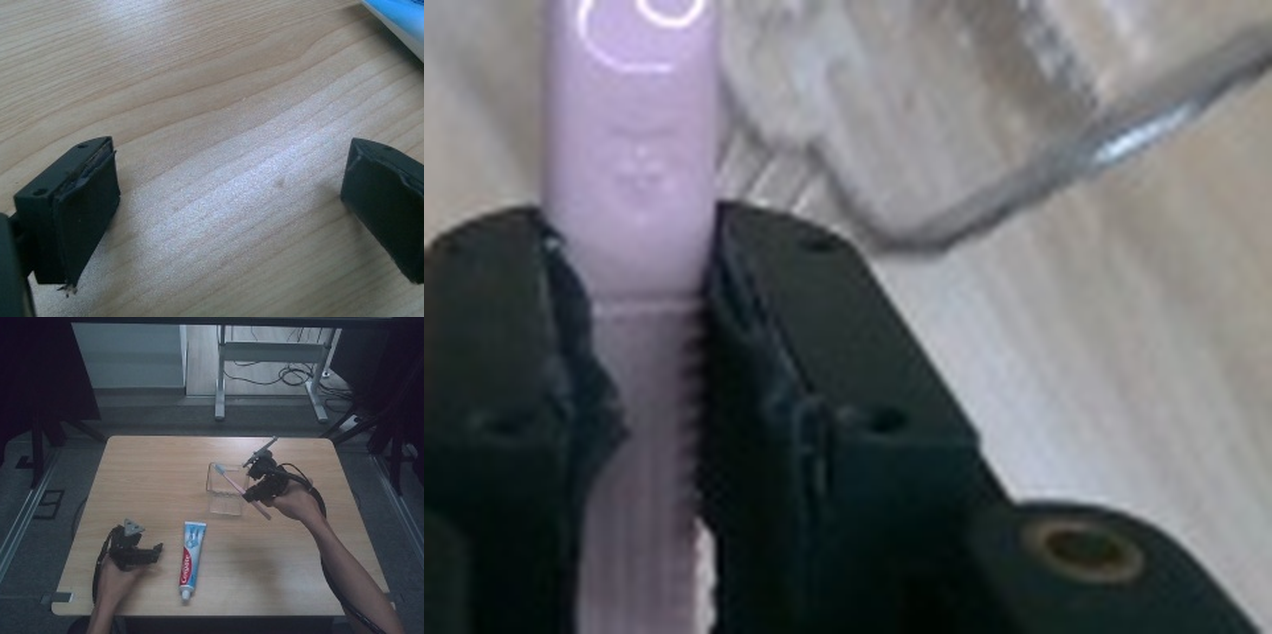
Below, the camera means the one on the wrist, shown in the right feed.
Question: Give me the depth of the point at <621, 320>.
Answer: 9.3cm

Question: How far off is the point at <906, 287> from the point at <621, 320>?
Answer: 16.8cm

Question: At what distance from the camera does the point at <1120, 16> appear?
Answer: 26.7cm

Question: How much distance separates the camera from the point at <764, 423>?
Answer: 8.4cm

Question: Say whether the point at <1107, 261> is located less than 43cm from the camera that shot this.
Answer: Yes

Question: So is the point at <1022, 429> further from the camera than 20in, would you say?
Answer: No

